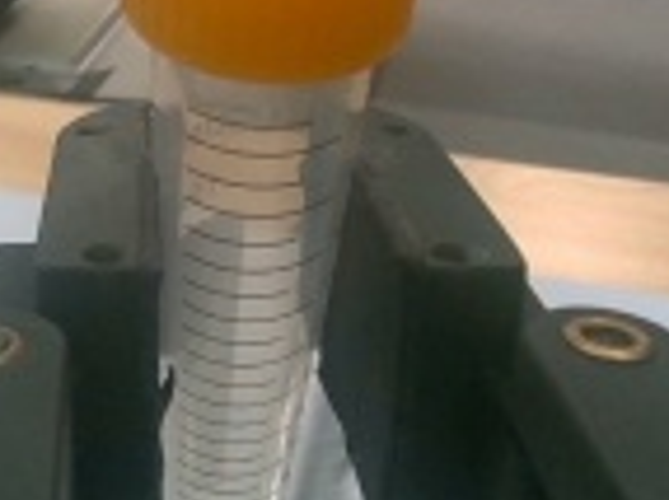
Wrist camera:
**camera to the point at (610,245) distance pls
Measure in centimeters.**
The point at (610,245) sits about 41.8cm away.

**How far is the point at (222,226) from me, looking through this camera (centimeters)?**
7.2cm from the camera.

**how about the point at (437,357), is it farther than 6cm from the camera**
Yes.

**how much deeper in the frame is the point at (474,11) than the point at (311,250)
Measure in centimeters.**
Roughly 202.9cm.

